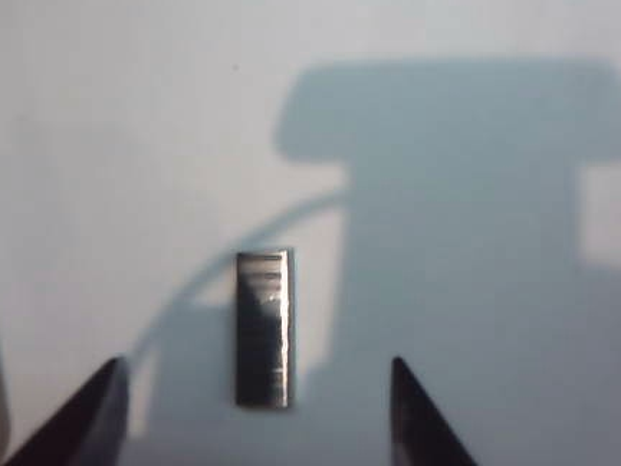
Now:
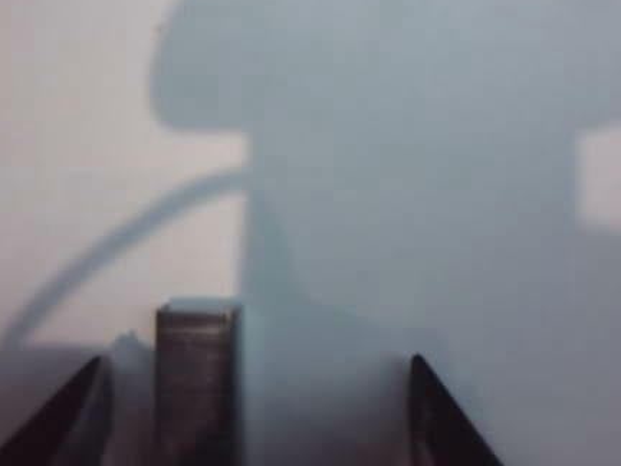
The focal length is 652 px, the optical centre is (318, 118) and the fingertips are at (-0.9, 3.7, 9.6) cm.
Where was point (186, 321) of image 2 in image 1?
[255, 259]
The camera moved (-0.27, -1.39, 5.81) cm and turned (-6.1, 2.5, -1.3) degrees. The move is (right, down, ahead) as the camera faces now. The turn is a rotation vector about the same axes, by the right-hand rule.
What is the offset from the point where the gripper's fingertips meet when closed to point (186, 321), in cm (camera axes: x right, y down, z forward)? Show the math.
In image 1: (255, 259)
Lens distortion: small
With the camera's turn undone = (255, 259) rotated by (6.1, -2.5, 1.3) degrees = (225, 186)
Parallax in y = 186 − 321 = -135 px
Pixels from centre = 186 − 118 = 68 px
Depth = (focal length × move down − pixels from centre × move ahead) ÷ parallax = (652 × (-1.39) − 68 × 5.81) ÷ (-135) = (-906.28 − 395.08) ÷ (-135) = -1301.36 ÷ (-135) = 9.6 cm
Right of the camera = (x − centre x) × depth ÷ focal length = (186 − 318) × 9.6 ÷ 652 = -1.9 cm
Down from the camera = (y − centre y) × depth ÷ focal length = (321 − 118) × 9.6 ÷ 652 = 3.0 cm
From the fingertips = (right, down, depth) − fingertips = (-1.9, 3.0, 9.6) − (-0.9, 3.7, 9.6) = (-1.0, -0.7, 0.0) cm
Would the fingertips close on that exact spot? yes
